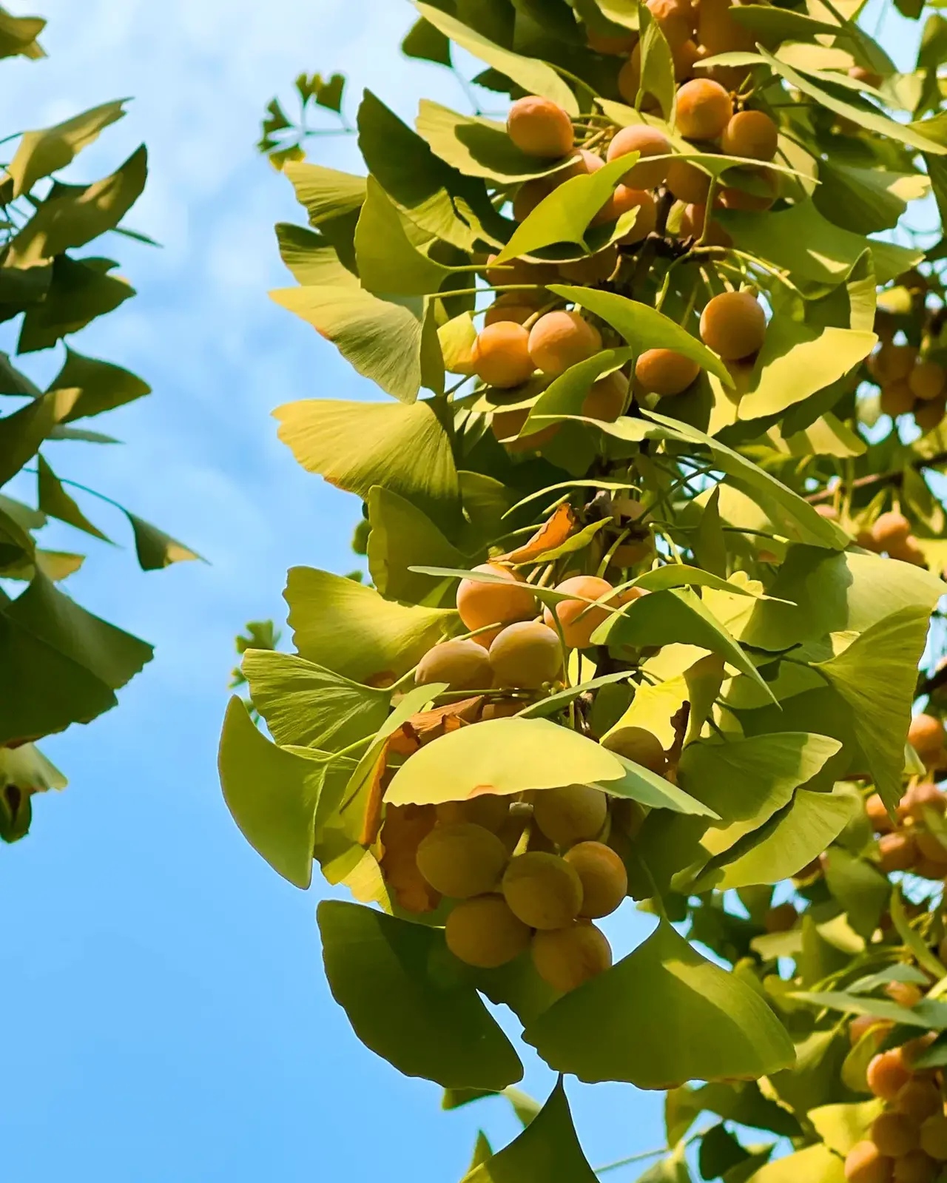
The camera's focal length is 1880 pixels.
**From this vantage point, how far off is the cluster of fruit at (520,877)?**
0.528m

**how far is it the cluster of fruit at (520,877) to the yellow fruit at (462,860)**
0.017m

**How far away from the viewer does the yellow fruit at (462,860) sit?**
0.530m

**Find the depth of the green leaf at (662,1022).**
0.517m

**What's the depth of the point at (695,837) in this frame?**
0.559m

